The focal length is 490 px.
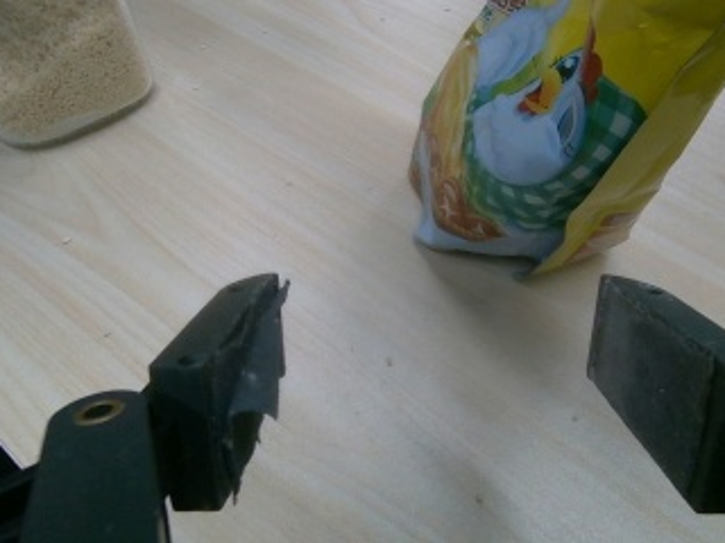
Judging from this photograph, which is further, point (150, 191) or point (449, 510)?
point (150, 191)

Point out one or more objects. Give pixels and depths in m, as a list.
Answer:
- pouch (569,125): 0.108 m
- jar (37,57): 0.192 m

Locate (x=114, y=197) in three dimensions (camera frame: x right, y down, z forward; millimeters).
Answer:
(-98, -29, 200)

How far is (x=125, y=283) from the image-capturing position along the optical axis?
0.18 m

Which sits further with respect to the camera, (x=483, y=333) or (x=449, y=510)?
(x=483, y=333)

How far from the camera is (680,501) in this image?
133 millimetres

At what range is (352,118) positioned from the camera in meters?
0.23

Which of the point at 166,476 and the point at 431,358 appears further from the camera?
the point at 431,358

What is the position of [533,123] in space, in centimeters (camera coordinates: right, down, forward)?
(4.3, -3.7, 12.2)

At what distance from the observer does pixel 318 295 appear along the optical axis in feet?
0.57

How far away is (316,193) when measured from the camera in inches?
7.95

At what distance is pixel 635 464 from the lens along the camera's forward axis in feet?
0.46

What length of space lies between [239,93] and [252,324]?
18.6 cm

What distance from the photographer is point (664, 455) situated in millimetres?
76

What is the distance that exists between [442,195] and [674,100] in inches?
3.07

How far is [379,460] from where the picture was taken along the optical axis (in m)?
0.14

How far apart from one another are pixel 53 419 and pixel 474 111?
12.8 cm

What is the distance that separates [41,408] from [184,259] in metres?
0.06
